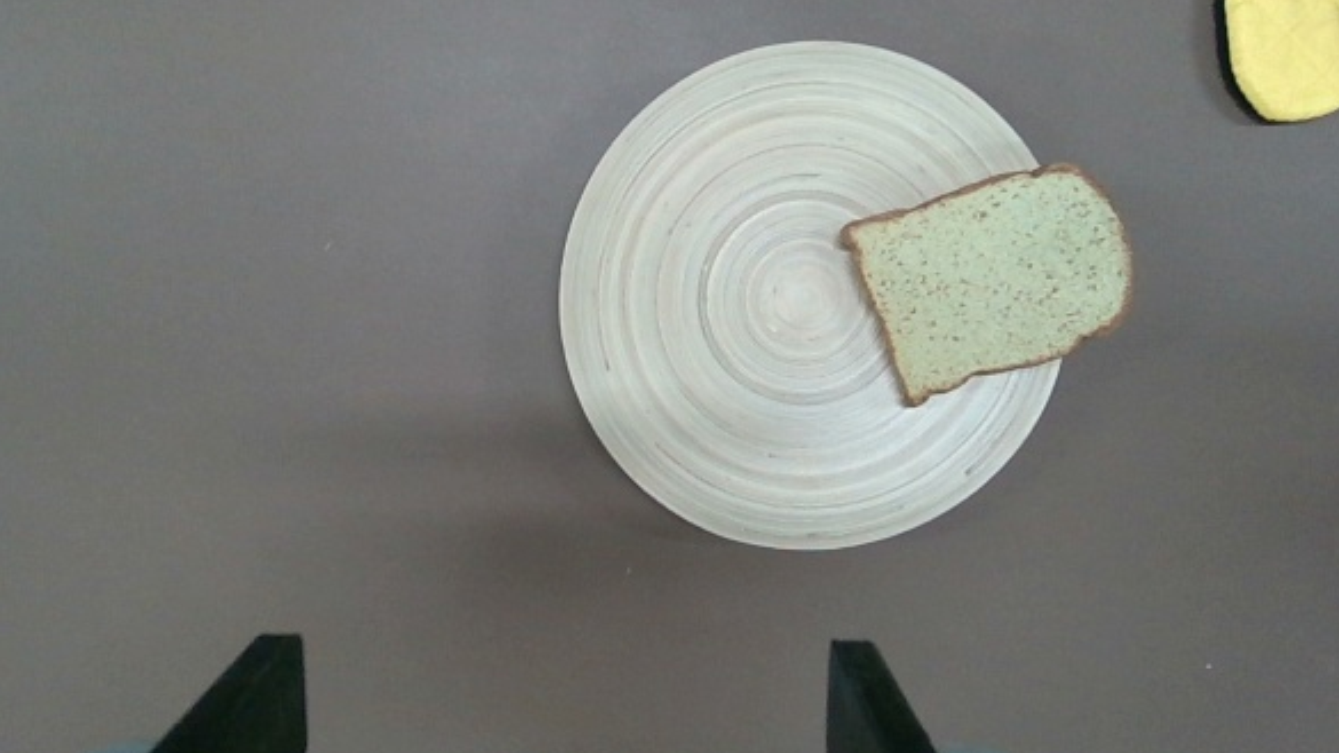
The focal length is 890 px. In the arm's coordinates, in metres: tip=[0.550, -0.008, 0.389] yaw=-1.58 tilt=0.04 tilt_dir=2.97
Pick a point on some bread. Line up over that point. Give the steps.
Bread: at (992, 280)
Going straight down, the gripper lands at: (615, 343)
Gap right in the picture ≈ 0.217 m
Gap up in the picture ≈ 0.037 m
Picture right, in the arm's axes = (cos(yaw), sin(yaw)) = (cos(-1.58), sin(-1.58)) = (-0.009, -1.000)
Picture up, in the arm's axes = (-sin(yaw), cos(yaw)) = (1.000, -0.009)
Move = gap right * picture right + gap up * picture up = 0.217 * (-0.009, -1.000) + 0.037 * (1.000, -0.009) = (0.035, -0.217) m
Goal = tip + move = (0.550, -0.008) + (0.035, -0.217) = (0.585, -0.225) m
Distance to move = sqrt(0.035^2 + (-0.217)^2) = 0.220 m
Lined up before the move (within 0.02 m)? 0.220 >= 0.02, so no
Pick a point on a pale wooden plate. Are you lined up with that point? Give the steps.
Pale wooden plate: at (747, 346)
Going straight down, the gripper lands at: (615, 343)
Gap right in the picture ≈ 0.081 m
Gap up in the picture ≈ -0.005 m
Picture right, in the arm's axes = (cos(yaw), sin(yaw)) = (cos(-1.58), sin(-1.58)) = (-0.009, -1.000)
Picture up, in the arm's axes = (-sin(yaw), cos(yaw)) = (1.000, -0.009)
Move = gap right * picture right + gap up * picture up = 0.081 * (-0.009, -1.000) + (-0.005) * (1.000, -0.009) = (-0.006, -0.081) m
Goal = tip + move = (0.550, -0.008) + (-0.006, -0.081) = (0.544, -0.089) m
Distance to move = sqrt((-0.006)^2 + (-0.081)^2) = 0.081 m
Lined up (within 0.02 m)? 0.081 >= 0.02, so no
